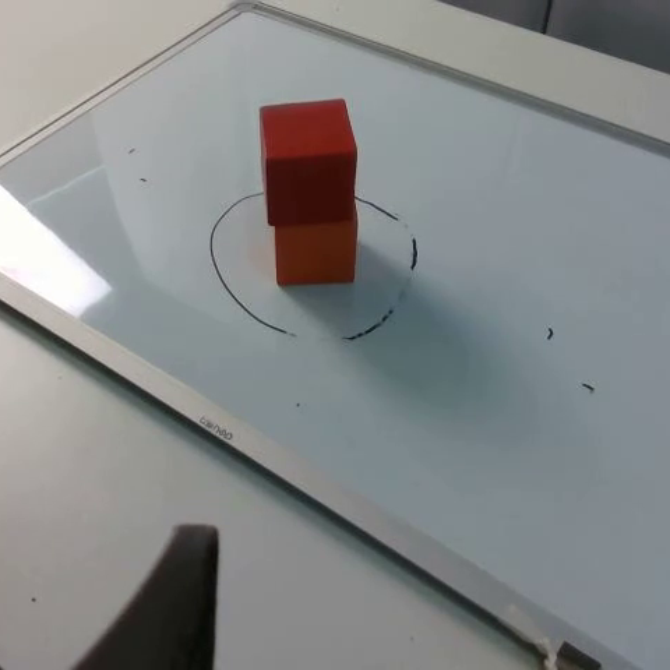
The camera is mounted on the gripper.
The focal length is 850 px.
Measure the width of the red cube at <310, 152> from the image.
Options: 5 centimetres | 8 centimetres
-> 5 centimetres
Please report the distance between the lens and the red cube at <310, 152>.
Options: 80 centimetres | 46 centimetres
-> 46 centimetres
